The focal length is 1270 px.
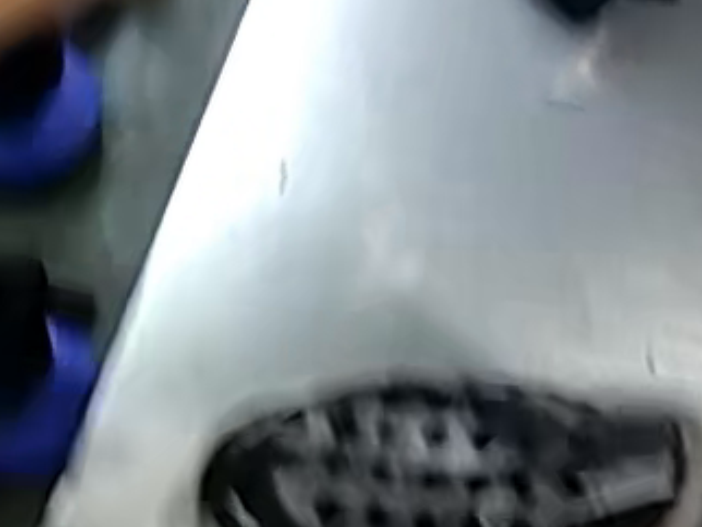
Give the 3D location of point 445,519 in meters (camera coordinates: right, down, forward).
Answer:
(0.027, 0.074, 0.364)

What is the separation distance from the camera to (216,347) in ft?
1.48

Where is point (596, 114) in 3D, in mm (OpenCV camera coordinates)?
(102, -62, 540)

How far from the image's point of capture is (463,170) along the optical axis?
0.52 meters

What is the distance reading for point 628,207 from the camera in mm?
518

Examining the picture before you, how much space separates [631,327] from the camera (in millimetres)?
482

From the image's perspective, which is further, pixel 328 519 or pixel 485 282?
pixel 485 282

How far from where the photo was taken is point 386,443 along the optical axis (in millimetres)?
373

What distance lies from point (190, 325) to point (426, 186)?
0.12m

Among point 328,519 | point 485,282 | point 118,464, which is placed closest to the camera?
point 328,519

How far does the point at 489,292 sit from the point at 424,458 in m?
0.12

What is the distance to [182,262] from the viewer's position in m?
0.47

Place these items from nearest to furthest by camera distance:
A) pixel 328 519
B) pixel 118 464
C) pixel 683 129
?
pixel 328 519, pixel 118 464, pixel 683 129

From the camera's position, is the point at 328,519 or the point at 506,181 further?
the point at 506,181

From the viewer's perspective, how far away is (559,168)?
52.4 cm

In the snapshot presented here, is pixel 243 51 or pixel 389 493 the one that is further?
pixel 243 51

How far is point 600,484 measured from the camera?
1.158 feet

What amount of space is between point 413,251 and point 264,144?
3.06 inches

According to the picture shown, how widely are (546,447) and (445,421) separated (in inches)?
1.20

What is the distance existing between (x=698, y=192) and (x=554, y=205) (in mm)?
59

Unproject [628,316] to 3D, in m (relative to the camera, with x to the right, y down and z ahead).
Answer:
(0.105, 0.021, 0.487)

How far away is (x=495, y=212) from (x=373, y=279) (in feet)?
0.20

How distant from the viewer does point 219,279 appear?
465 millimetres
